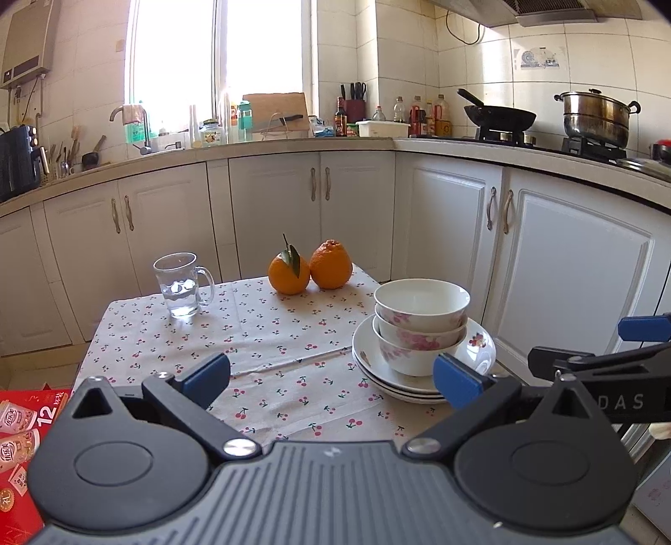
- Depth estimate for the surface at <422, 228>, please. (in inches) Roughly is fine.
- 51 in.
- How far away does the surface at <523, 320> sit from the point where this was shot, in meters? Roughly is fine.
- 0.88 m.
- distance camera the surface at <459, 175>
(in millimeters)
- 1015 mm.
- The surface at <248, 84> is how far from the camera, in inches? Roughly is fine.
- 58 in.
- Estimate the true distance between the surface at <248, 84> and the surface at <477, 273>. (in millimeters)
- 1540 mm.
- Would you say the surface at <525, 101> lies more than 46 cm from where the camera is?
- Yes.
